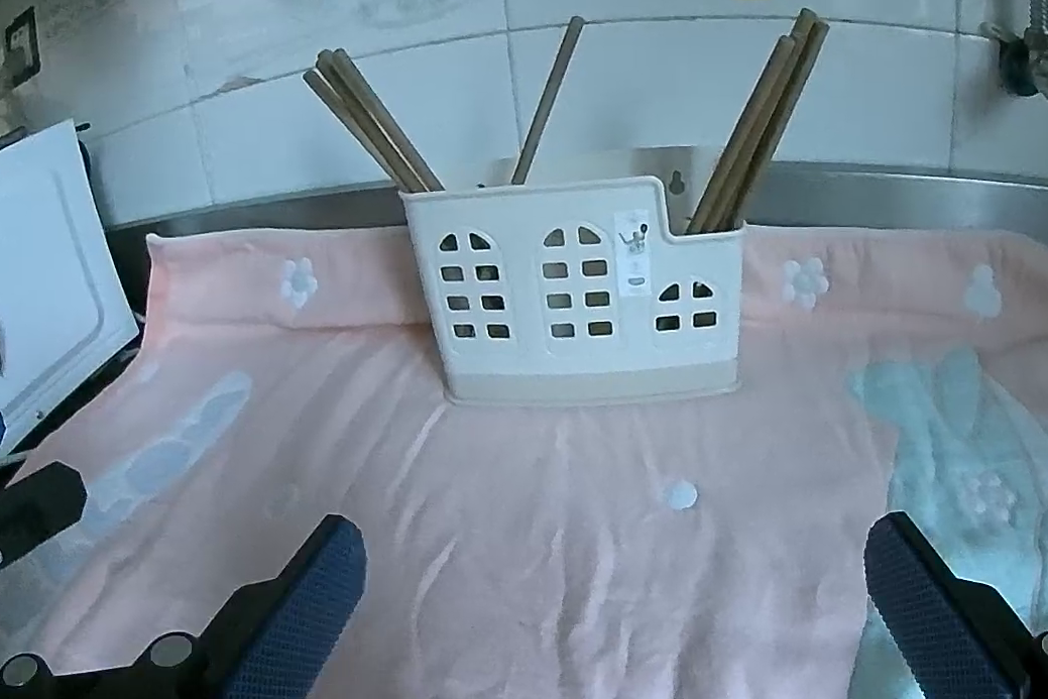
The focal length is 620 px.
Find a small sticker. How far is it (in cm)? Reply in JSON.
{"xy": [631, 226], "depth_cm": 33.1}
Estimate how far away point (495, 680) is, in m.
0.226
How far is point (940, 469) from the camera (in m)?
0.308
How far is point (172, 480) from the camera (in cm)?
34.0
